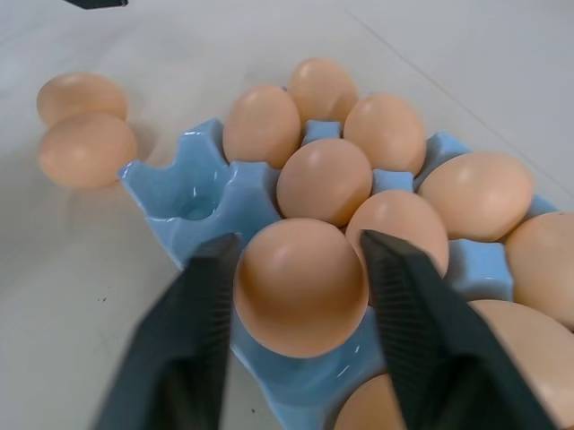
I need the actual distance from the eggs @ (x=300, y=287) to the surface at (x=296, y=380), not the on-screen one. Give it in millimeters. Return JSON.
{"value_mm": 44}
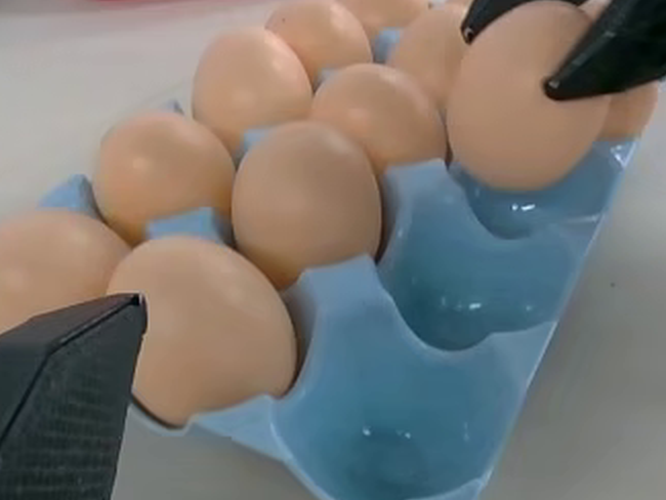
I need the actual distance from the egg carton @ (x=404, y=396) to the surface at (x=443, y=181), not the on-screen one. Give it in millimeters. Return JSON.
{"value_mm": 64}
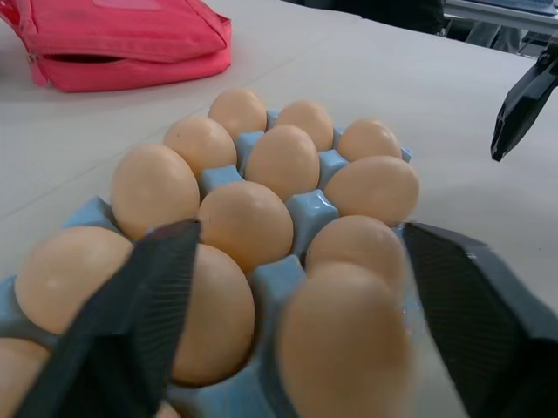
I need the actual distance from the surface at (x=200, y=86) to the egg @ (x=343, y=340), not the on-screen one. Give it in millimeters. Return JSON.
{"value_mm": 316}
